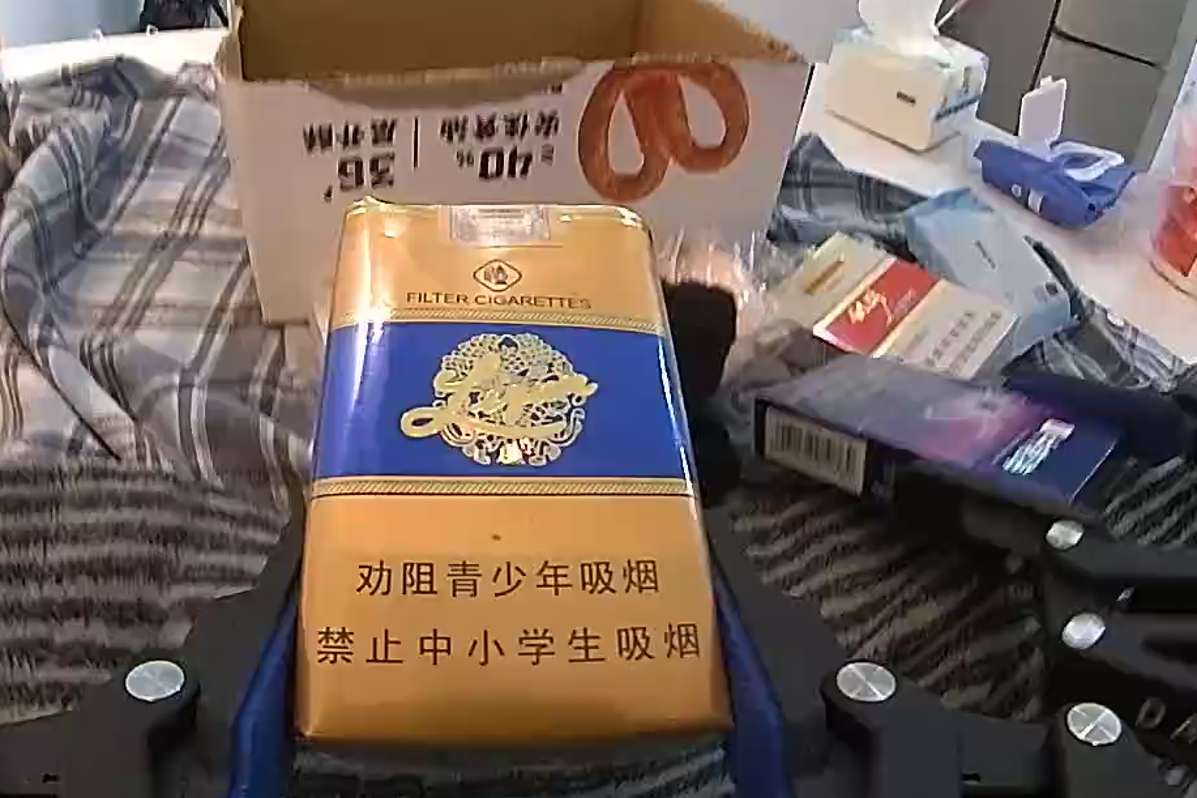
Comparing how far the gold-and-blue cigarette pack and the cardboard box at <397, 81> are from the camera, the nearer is the gold-and-blue cigarette pack.
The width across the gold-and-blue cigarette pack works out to 4.9 centimeters.
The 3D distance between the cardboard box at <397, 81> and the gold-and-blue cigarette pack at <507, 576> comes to 18.6 centimeters.
